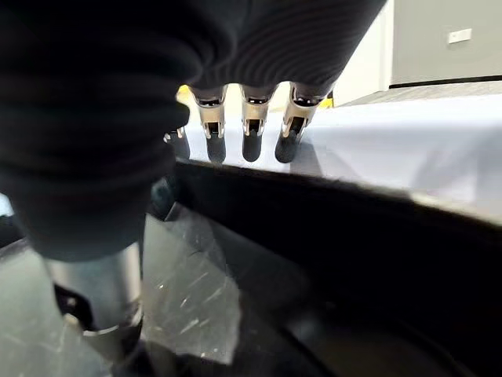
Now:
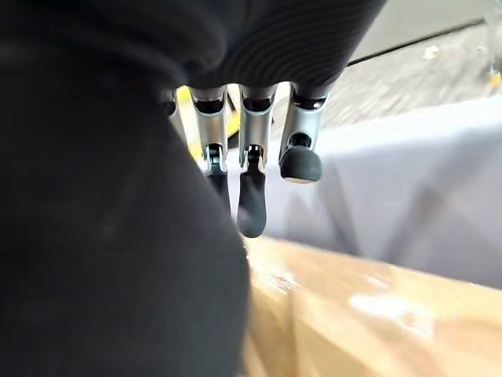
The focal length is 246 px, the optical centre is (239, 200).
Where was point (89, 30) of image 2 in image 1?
on the gripper
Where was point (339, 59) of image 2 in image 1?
on the gripper
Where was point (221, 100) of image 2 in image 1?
on the gripper
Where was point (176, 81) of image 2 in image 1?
on the gripper
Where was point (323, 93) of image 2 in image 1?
on the gripper
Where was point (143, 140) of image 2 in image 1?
on the gripper
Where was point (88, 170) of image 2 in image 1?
on the gripper
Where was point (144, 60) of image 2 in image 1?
on the gripper
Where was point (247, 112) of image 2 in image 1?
on the gripper
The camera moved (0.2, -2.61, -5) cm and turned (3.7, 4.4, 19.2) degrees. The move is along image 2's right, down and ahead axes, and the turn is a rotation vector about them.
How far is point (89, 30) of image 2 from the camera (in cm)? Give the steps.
Match in image 1: it moves with the camera, so can't triangulate
Estimated depth ≈ 4.4 cm
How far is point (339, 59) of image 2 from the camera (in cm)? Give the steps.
Match in image 1: it moves with the camera, so can't triangulate
Estimated depth ≈ 7.1 cm
